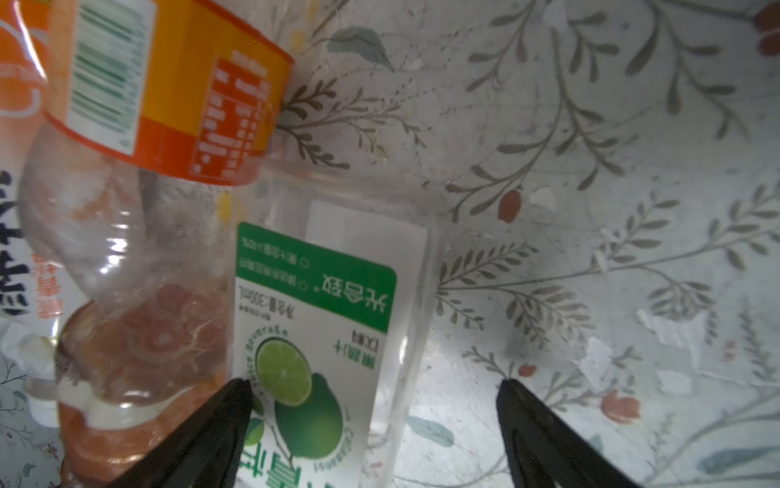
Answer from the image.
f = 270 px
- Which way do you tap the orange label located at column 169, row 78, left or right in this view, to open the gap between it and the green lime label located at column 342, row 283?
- left
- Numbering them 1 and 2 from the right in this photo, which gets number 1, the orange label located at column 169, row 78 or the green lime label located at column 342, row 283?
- the green lime label
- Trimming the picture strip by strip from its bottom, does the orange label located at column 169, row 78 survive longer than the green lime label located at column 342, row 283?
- yes
